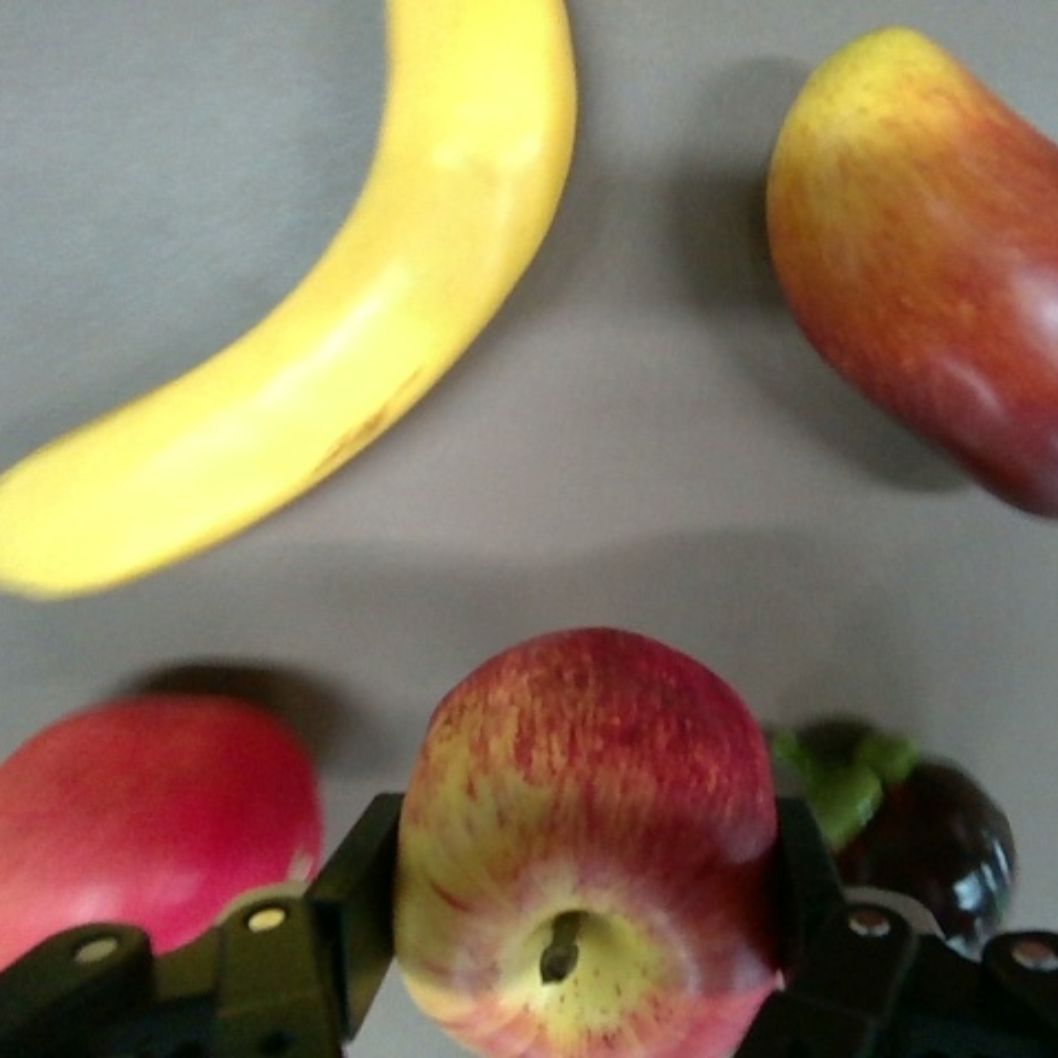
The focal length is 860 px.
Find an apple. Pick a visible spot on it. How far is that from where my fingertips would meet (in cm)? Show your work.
Where the fingertips would meet: at (590, 861), depth: about 16.4 cm
Apple: at (585, 847), depth: about 12.8 cm
Forward = object depth - fingertip depth = 12.8 - 16.4 = -3.6 cm
Right of the fingertips: about 0.2 cm
Down from the fingertips: about -1.6 cm
Total distance = sqrt(forward^2 + right^2 + down^2) = sqrt((-3.6)^2 + 0.2^2 + (-1.6)^2) = 3.9 cm
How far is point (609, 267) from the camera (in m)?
0.208
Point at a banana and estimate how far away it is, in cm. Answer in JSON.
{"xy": [159, 479], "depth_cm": 18.0}
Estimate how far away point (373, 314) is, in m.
0.172
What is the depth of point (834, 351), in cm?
18.8
